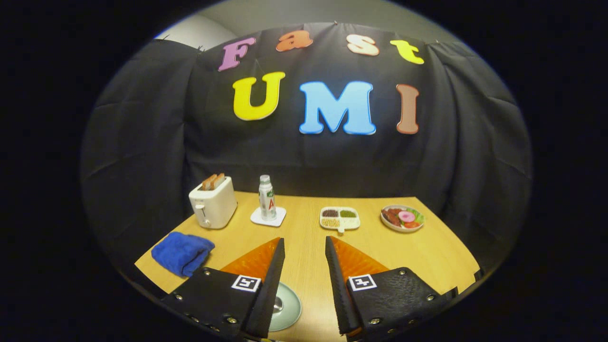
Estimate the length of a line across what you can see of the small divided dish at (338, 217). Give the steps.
True size ≈ 15.9 cm
Edges: (319, 219), (359, 219)
Apparent size = 359 - 319 = 40 px
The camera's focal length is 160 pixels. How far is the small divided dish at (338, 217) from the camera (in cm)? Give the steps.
Distance from the camera = focal length · true size / apparent size = 160 · 15.9 / 40 = 63.6 cm
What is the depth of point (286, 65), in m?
0.535
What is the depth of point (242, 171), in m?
0.802
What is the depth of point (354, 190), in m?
0.789
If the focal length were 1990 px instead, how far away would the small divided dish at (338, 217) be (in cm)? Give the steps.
Distance from the camera = focal length · true size / apparent size = 1990 · 15.9 / 40 = 791.0 cm
